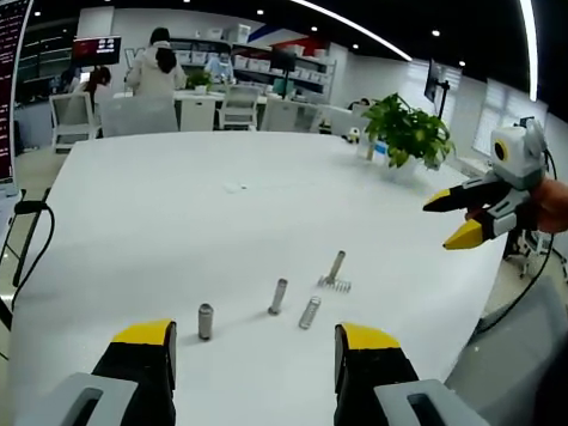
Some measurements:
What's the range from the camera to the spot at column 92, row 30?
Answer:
It's roughly 322.8 centimetres from the lens.
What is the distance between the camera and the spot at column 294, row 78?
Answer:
601.3 centimetres from the camera.
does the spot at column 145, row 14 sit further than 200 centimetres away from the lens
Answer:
yep
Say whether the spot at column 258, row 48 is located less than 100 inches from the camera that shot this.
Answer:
nope
